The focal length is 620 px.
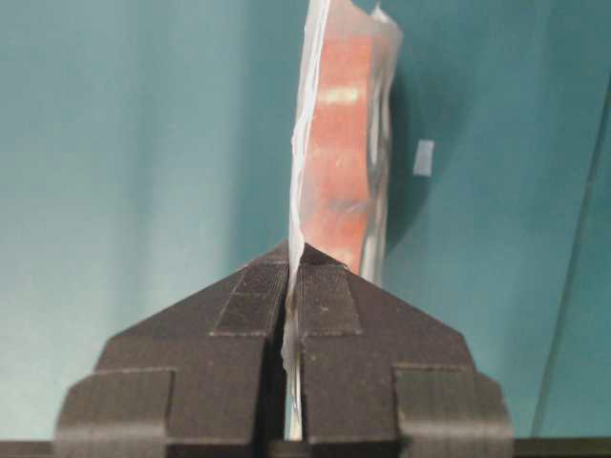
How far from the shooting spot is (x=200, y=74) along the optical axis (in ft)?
1.058

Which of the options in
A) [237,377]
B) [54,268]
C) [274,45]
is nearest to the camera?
[237,377]

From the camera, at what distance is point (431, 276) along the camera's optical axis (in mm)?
345

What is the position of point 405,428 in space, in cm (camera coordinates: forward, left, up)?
(7.7, -1.3, -2.4)

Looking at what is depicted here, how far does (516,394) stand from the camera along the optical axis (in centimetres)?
36.0

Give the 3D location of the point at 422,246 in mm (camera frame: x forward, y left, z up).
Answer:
(341, -66, -5)

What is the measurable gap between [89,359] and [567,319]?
0.277m

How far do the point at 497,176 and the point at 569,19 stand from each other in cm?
8.4

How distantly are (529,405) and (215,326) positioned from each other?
1.036 ft

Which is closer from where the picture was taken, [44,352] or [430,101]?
[430,101]

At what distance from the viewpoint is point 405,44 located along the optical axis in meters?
0.315

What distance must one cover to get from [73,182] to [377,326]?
28.6 centimetres

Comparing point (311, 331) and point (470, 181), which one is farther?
point (470, 181)

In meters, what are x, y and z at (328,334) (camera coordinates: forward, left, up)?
(0.091, -0.004, -0.014)

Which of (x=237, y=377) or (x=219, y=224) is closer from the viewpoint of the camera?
(x=237, y=377)

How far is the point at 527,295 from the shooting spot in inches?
13.59

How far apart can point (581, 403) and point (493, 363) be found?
0.191ft

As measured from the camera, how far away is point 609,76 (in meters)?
0.313

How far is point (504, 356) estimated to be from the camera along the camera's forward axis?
35.5 cm

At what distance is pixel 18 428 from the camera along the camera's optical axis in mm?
384

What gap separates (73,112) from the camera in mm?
331

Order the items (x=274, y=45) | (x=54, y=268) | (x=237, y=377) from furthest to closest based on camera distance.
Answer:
(x=54, y=268) → (x=274, y=45) → (x=237, y=377)

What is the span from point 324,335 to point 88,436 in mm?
34
